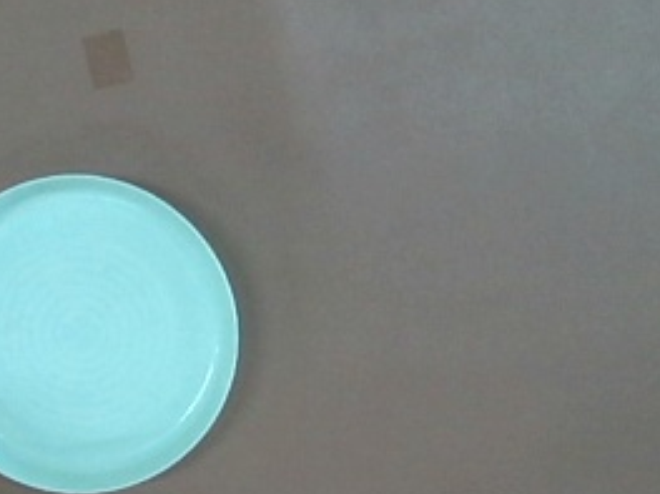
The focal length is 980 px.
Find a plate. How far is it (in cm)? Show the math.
Pixel: (76, 304)
Endpoints: (77, 176), (77, 492)
Apparent size = 492 - 176 = 316 px
Actual size ≈ 18.5 cm
Depth = focal length · actual size / apparent size = 980 · 18.5 / 316 = 57.4 cm
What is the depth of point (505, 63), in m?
0.549
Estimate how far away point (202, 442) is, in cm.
57.8
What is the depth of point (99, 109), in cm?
55.6
